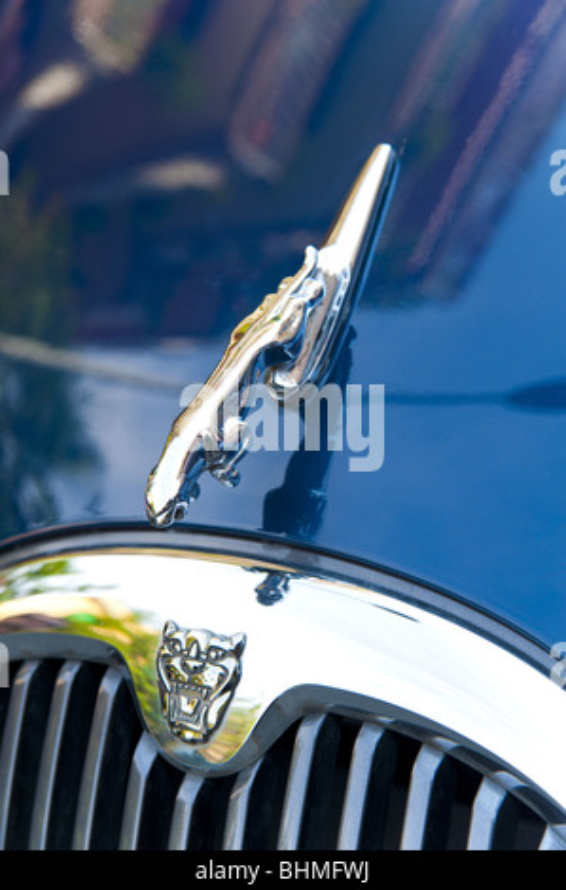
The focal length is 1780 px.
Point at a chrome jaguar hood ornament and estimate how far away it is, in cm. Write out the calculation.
Pixel: (275, 351)
Endpoints: (150, 521), (392, 150)
Span in the image = sqrt((392 - 150)^2 + (521 - 150)^2) = 443 px
Actual span ≈ 17.3 cm
Distance from the camera = focal length * actual span / span in the image = 1780 * 17.3 / 443 = 69.5 cm
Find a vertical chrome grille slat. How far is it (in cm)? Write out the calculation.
Pixel: (52, 754)
Endpoints: (35, 849), (69, 661)
Span in the image = sqrt((69 - 35)^2 + (849 - 661)^2) = 191 px
Actual span ≈ 8.0 cm
Distance from the camera = focal length * actual span / span in the image = 1780 * 8.0 / 191 = 74.6 cm
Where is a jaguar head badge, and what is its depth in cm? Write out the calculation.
Pixel: (197, 680)
Endpoints: (192, 743), (201, 631)
Span in the image = sqrt((201 - 192)^2 + (743 - 631)^2) = 112 px
Actual span ≈ 4.4 cm
Distance from the camera = focal length * actual span / span in the image = 1780 * 4.4 / 112 = 69.9 cm
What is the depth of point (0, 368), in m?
0.813
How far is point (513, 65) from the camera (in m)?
0.720
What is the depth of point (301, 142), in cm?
74.9
